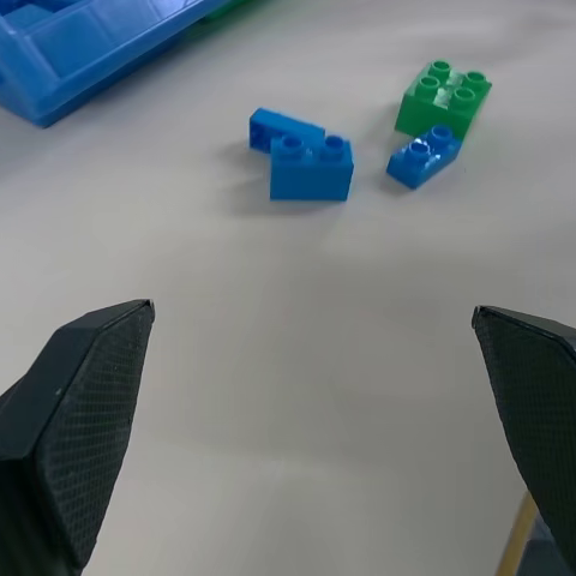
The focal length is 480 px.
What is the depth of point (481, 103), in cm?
21.7
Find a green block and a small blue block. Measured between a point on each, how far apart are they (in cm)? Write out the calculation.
Green block: pixel (445, 95), depth ≈ 21.4 cm
Small blue block: pixel (435, 149), depth ≈ 19.8 cm
Difference in the image plane ≈ 3.1 cm
Depth difference = 21.4 − 19.8 = 1.6 cm
Straight-line distance = √(difference in the image plane² + depth difference²) = √(3.1² + 1.6²) = 3.5 cm
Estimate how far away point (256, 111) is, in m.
0.206
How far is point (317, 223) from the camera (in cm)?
17.8
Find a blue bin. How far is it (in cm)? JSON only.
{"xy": [37, 57], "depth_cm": 17.7}
